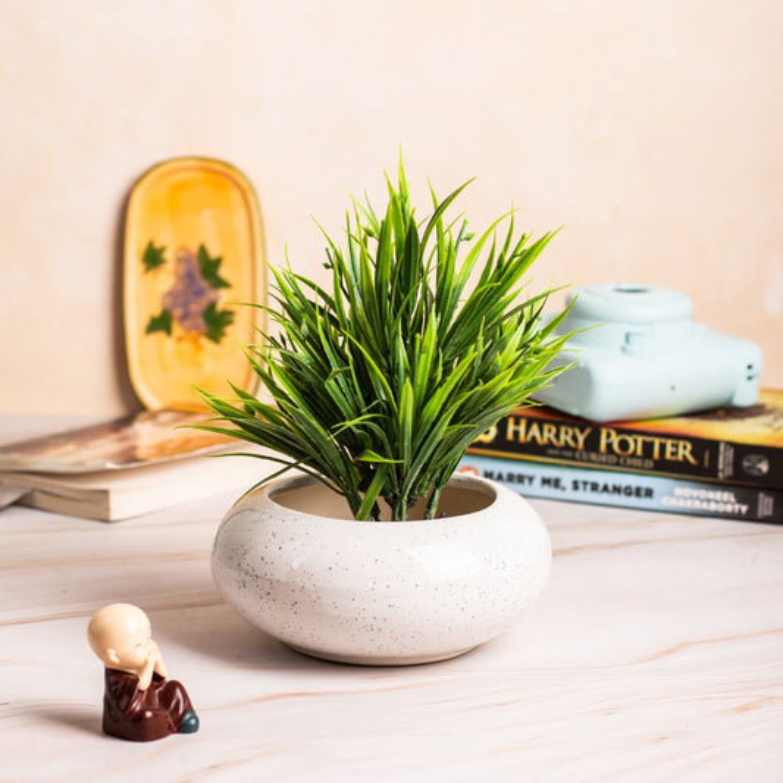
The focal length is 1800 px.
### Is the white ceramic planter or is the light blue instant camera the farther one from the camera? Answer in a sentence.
My answer is the light blue instant camera.

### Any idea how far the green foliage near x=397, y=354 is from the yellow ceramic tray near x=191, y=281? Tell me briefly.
Around 0.543 m.

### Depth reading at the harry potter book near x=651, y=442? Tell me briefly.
Around 0.989 m.

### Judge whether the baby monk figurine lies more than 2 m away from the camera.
No.

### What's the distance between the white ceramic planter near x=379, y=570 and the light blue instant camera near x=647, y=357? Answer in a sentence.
I'd say 0.333 m.

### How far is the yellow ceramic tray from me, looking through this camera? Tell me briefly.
Looks like 1.272 m.

